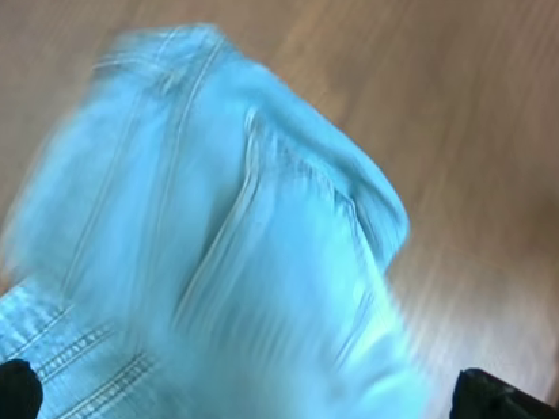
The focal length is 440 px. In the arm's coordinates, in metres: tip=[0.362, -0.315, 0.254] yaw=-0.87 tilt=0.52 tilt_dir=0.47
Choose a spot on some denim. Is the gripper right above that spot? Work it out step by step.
Denim: at (197, 316)
Where the gripper would land: (202, 286)
Offset right in the picture ≈ -0.004 m
Offset up in the picture ≈ -0.024 m
Picture right, in the arm's axes = (cos(yaw), sin(yaw)) = (cos(-0.87), sin(-0.87)) = (0.645, -0.764)
Picture up, in the arm's axes = (-sin(yaw), cos(yaw)) = (0.764, 0.645)
Move = offset right × picture right + offset up × picture up = -0.004 × (0.645, -0.764) + (-0.024) × (0.764, 0.645) = (-0.021, -0.012) m
Goal = tip + move = (0.362, -0.315) + (-0.021, -0.012) = (0.341, -0.327) m
Distance to move = √((-0.021)² + (-0.012)²) = 0.024 m
Lined up (within 0.02 m)? 0.024 ≥ 0.02, so no
